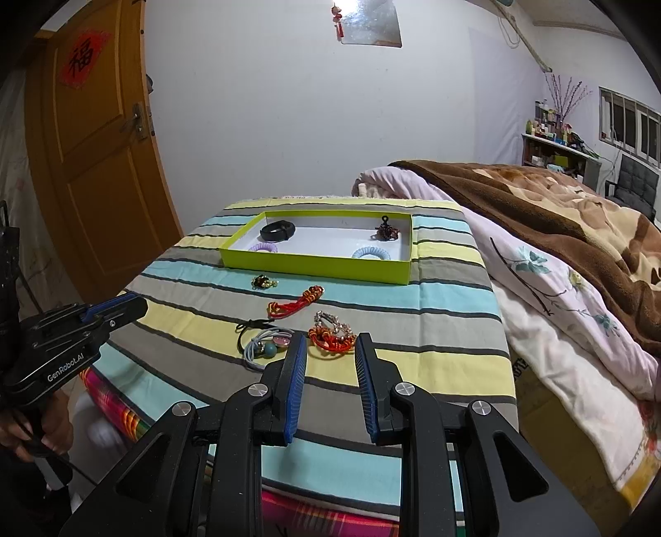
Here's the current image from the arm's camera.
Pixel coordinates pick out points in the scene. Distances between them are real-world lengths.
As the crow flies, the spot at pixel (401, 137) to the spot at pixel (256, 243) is 137.9cm.
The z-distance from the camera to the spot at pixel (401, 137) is 138.0cm.
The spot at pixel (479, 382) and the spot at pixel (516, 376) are 28.8cm apart.
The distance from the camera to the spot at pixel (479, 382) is 18.2cm.
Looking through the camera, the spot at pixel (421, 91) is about 121.8cm away.
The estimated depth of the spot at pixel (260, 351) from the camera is 23.8cm.
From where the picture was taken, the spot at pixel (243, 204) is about 64.1cm away.
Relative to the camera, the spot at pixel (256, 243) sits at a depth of 43.5cm.
